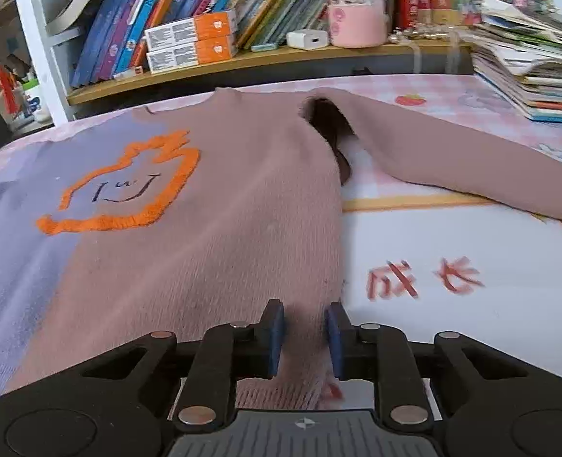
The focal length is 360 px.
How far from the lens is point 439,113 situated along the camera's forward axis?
348 millimetres

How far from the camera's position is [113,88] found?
56.6 cm

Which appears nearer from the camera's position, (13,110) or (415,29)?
(415,29)

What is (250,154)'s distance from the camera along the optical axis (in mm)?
286

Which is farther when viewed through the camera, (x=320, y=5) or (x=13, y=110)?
(x=13, y=110)

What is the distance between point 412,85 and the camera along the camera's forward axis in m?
0.430

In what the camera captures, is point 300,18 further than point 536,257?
Yes

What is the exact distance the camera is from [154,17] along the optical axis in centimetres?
53.0

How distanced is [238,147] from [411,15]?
41.6 centimetres

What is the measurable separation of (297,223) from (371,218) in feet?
0.195

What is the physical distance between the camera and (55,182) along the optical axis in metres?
0.322

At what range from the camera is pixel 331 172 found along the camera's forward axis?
0.244 meters

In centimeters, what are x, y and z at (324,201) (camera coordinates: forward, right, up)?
(21.4, 2.6, 1.6)

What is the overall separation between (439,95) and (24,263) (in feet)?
1.525

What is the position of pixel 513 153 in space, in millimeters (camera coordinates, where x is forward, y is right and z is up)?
(246, 189, 61)

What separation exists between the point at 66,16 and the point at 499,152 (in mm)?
704

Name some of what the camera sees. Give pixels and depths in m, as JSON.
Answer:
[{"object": "sweater", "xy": [218, 231], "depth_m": 0.196}, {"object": "pink sleeve", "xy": [484, 164], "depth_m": 0.243}]

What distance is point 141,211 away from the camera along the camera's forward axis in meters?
0.264
